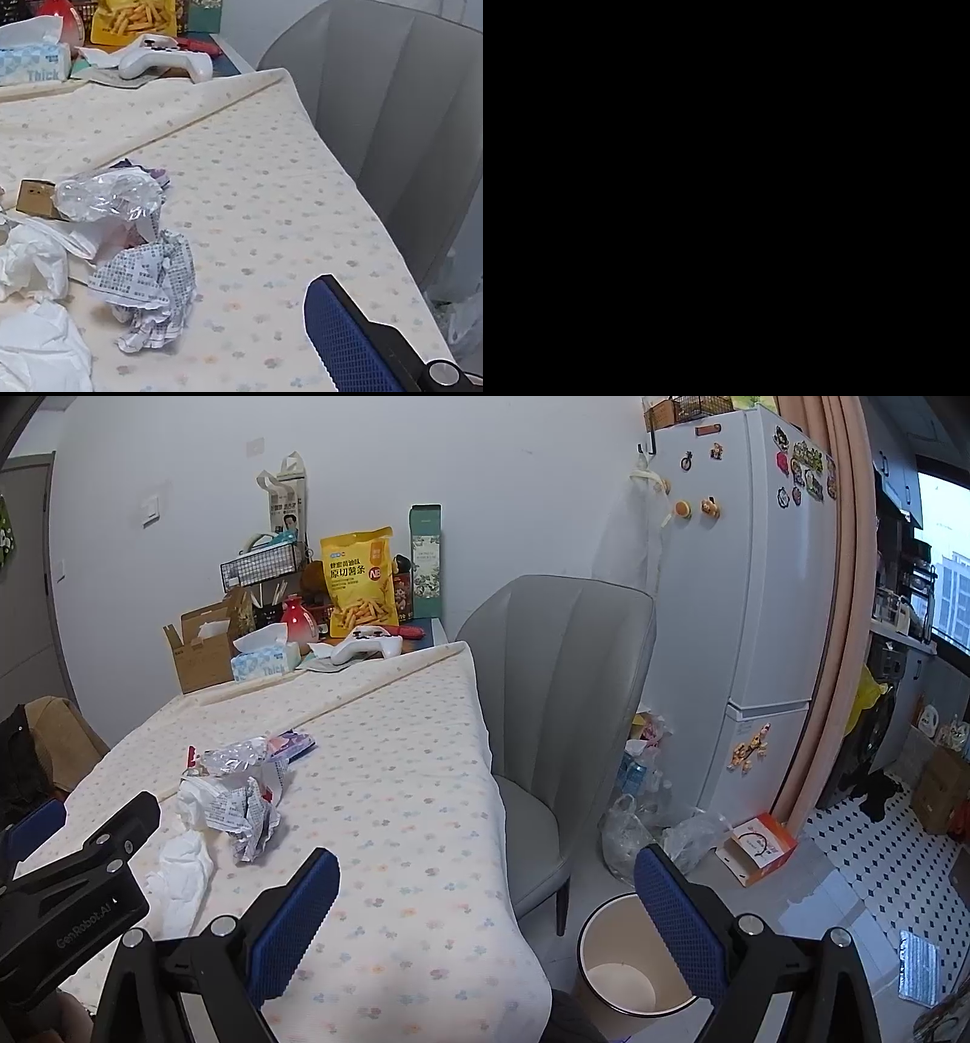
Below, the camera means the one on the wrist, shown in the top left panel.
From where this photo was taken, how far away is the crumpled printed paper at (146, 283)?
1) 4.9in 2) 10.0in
2
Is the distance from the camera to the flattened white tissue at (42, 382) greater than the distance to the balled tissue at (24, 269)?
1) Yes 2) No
2
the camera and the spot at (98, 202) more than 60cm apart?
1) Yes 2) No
2
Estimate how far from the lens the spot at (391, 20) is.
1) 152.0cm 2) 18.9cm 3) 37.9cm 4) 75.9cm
4
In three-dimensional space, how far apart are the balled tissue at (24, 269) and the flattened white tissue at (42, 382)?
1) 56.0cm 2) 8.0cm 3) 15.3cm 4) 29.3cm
2
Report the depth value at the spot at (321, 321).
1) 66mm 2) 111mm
2
